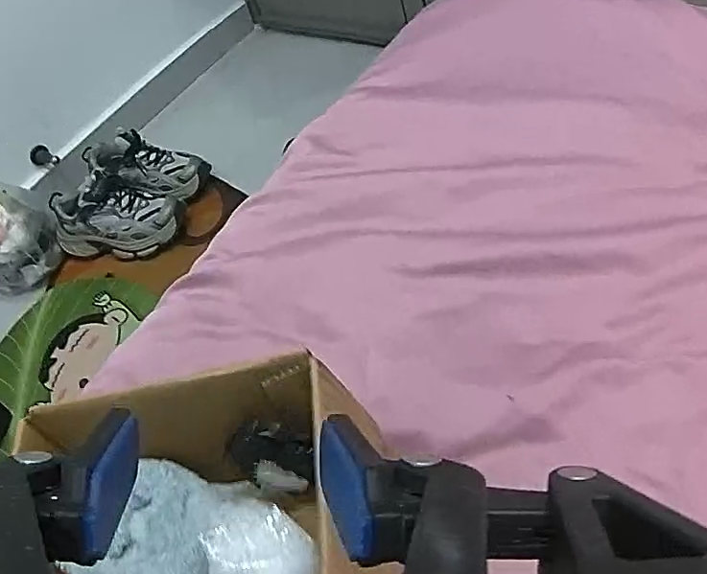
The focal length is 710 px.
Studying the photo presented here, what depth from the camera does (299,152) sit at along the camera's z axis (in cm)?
54.5

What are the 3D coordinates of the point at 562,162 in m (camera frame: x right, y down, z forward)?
(0.142, -0.081, 0.463)

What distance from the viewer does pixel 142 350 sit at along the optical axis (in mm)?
452

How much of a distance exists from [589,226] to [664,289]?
0.213 ft

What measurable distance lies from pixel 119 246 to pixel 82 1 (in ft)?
1.737

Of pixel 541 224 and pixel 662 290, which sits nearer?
pixel 662 290

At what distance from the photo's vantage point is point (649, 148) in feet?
1.482

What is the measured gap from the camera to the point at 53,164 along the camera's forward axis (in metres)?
1.313

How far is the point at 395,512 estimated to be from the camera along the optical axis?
98 mm

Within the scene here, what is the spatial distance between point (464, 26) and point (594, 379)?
358 millimetres

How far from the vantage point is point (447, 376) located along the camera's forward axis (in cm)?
38.5

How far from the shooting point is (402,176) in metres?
0.487

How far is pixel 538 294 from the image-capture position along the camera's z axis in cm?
40.7

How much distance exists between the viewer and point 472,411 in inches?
14.31

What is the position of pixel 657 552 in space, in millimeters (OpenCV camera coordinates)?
(40, 33, 81)

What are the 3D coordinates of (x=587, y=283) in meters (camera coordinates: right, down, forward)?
(0.137, -0.001, 0.403)

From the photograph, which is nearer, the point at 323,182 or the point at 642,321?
the point at 642,321

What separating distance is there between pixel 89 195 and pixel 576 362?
3.282 ft

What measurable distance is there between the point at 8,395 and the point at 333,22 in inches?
41.45

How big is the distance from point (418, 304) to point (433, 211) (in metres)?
0.073

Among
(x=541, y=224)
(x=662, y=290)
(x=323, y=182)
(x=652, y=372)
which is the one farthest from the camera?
(x=323, y=182)

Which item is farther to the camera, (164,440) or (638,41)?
(638,41)

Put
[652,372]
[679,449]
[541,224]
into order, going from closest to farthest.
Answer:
1. [679,449]
2. [652,372]
3. [541,224]
